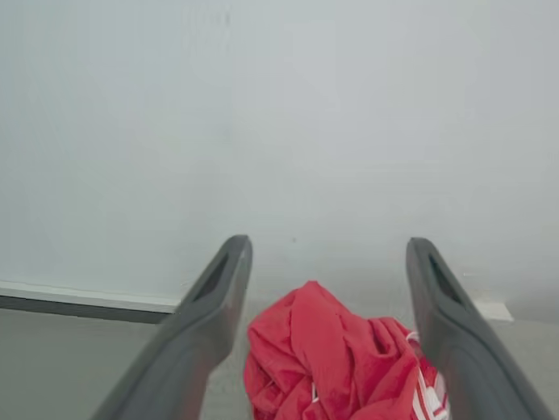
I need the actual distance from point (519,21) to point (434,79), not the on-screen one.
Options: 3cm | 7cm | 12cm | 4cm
12cm

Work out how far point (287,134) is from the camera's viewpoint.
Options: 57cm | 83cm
57cm

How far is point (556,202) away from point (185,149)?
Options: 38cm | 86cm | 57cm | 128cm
57cm

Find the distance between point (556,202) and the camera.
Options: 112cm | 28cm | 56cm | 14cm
56cm

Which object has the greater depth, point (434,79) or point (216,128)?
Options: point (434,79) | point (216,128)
point (216,128)

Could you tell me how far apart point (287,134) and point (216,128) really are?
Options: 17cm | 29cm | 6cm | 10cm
10cm

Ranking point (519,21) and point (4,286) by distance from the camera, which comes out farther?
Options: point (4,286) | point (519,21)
point (4,286)

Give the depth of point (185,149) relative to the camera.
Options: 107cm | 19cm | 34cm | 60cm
60cm

